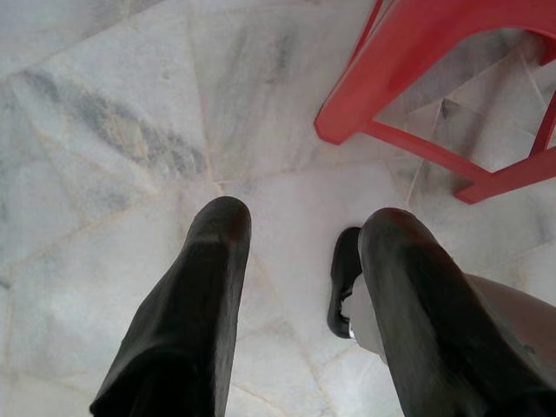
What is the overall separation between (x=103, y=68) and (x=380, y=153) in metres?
0.550

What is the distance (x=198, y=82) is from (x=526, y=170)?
1.834 feet

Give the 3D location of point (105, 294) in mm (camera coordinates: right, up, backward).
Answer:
(-328, -159, -657)

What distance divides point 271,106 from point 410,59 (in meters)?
0.354

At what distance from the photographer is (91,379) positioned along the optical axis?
65.6 cm

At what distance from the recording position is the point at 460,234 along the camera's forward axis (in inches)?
26.13

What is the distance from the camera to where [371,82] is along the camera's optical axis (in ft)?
1.376

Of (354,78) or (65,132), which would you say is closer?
(354,78)

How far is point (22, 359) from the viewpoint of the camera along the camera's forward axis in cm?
65.8

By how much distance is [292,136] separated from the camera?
2.170 feet

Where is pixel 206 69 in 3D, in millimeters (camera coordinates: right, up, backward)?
(-141, 267, -667)

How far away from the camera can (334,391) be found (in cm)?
64.8

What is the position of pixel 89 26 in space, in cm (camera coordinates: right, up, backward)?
(-36.7, 35.3, -67.2)

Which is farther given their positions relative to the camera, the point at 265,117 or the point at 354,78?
the point at 265,117

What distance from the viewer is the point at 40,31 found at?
2.209ft

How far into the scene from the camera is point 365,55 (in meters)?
0.406

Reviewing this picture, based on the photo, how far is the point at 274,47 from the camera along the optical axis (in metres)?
0.668

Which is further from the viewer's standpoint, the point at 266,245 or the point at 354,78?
the point at 266,245

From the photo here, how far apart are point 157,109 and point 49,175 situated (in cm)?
24.1

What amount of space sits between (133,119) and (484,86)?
672mm

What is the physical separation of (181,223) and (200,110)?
216 millimetres
